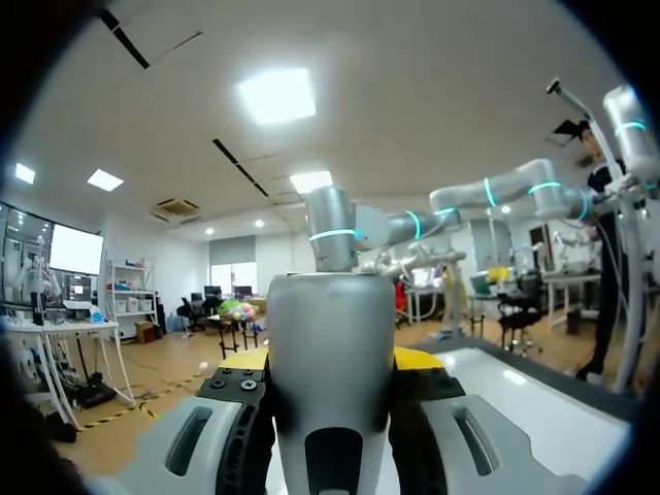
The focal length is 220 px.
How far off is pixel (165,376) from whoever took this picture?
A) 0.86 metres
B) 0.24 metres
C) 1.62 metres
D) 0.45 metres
C

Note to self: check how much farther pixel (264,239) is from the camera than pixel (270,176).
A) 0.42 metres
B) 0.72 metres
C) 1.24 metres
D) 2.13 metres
D

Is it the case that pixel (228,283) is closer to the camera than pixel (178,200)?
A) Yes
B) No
B

